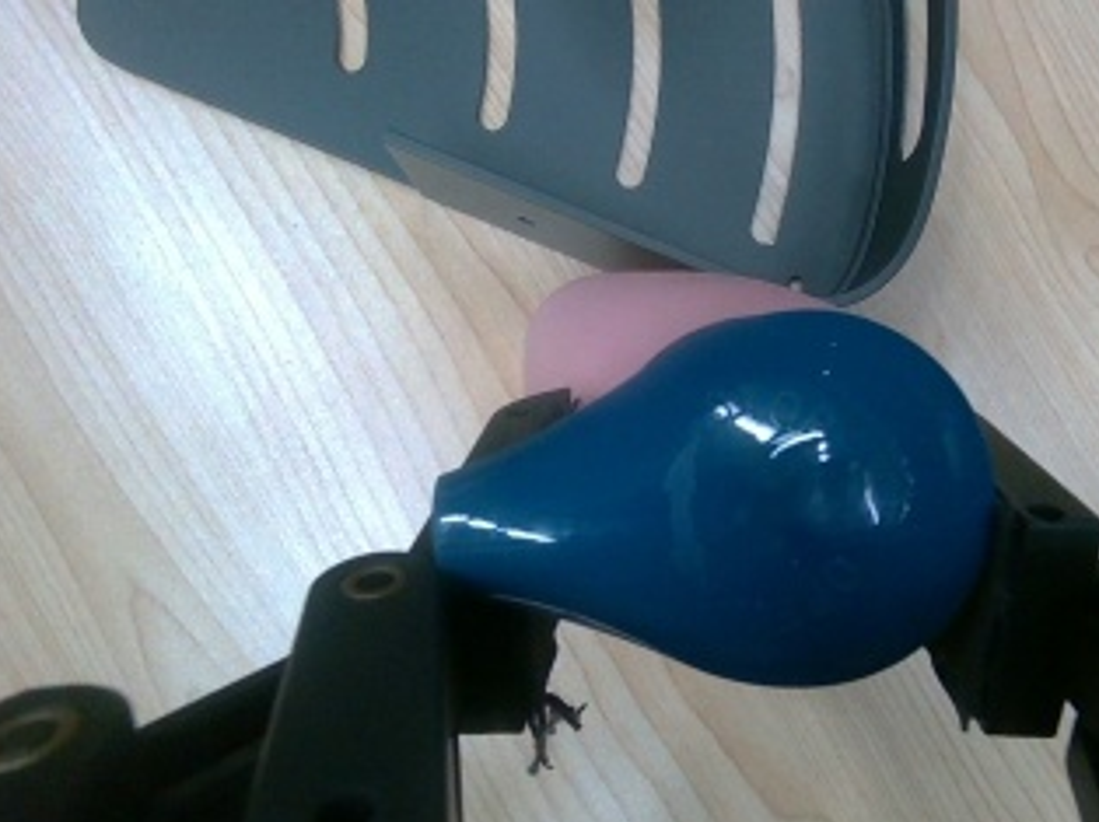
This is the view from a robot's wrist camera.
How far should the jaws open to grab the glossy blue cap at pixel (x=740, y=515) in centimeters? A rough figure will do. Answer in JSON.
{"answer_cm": 5}
